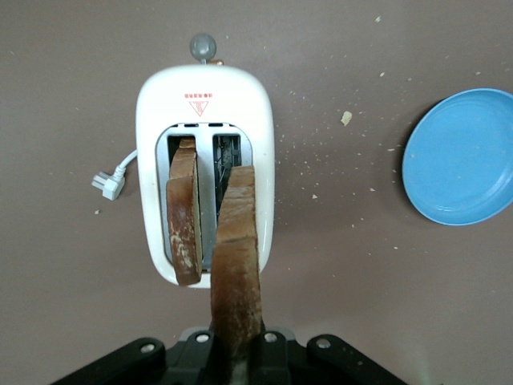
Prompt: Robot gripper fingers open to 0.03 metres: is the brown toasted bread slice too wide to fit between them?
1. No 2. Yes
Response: 1

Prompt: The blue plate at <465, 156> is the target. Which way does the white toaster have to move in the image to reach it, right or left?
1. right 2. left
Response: 1

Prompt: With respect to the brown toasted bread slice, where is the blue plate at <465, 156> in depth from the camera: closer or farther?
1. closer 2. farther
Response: 2

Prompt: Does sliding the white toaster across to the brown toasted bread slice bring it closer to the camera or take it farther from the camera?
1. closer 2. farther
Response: 1

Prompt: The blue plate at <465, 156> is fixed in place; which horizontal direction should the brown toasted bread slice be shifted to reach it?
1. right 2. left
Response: 1

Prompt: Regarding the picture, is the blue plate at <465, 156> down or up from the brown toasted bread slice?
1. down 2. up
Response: 2

